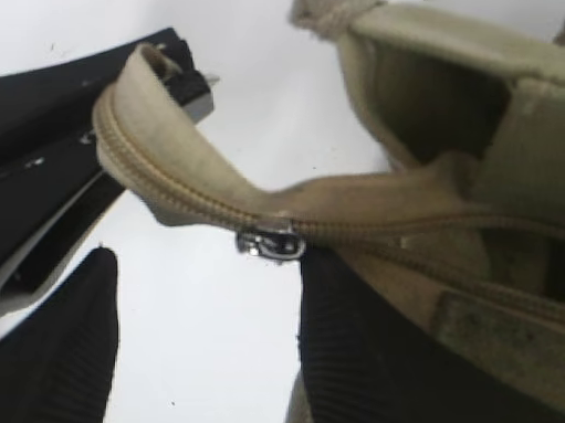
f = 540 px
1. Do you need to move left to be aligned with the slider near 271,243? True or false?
False.
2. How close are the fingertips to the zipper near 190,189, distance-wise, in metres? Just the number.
0.029
